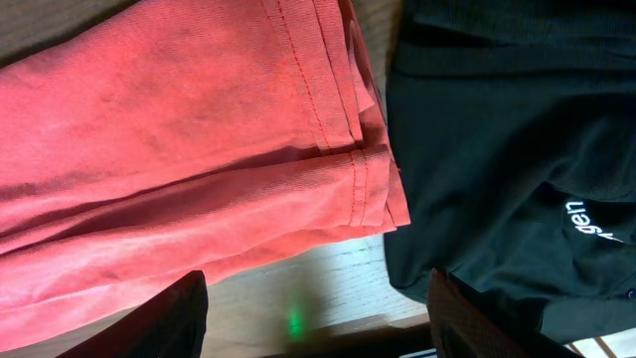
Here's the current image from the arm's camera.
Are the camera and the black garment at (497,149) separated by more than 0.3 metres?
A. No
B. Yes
A.

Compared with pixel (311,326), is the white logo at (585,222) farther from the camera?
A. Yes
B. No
B.

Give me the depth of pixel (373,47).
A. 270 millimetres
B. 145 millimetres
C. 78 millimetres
B.

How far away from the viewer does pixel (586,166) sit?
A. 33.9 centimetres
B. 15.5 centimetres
B.

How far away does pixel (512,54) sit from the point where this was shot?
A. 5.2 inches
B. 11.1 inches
A.

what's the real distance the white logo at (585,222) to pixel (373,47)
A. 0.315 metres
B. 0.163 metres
B.

